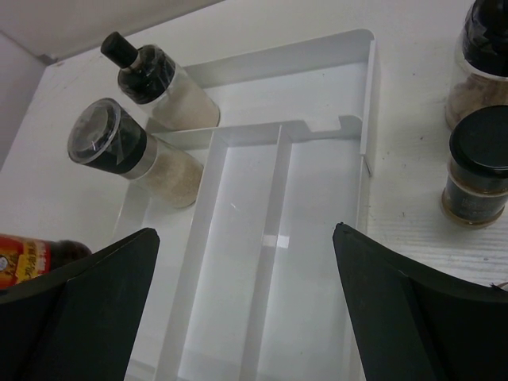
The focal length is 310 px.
1. Relative to where the hand is now, is the white divided tray at (278, 278) left or right?
Right
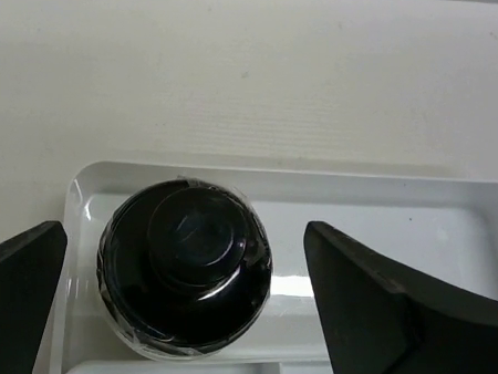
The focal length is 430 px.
2. Relative to where the hand is now, is the white divided plastic tray at (481, 236) left or right?
Right
